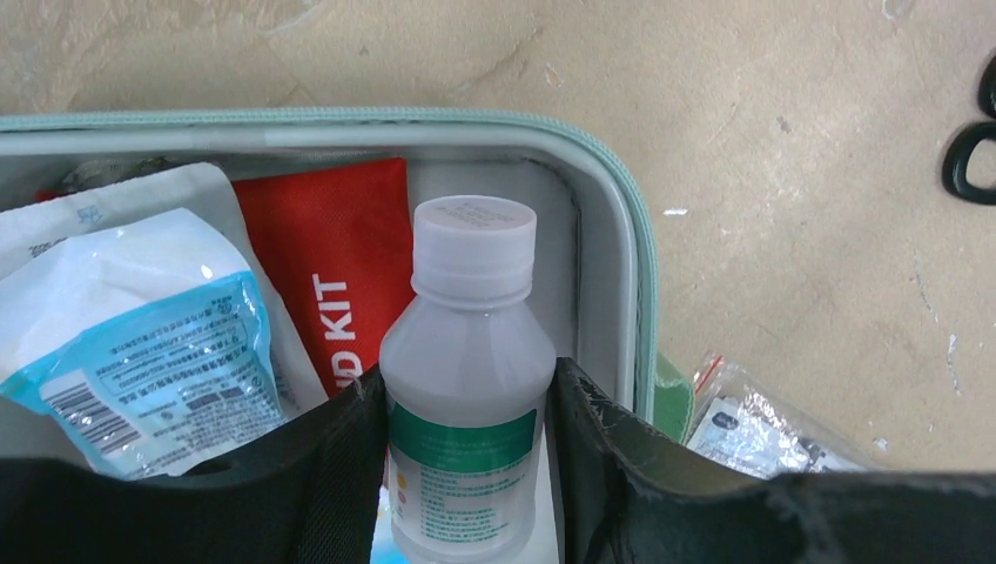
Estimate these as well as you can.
Question: The distance from the gripper fingertips to the scissors is what?
Answer: ~20.7cm

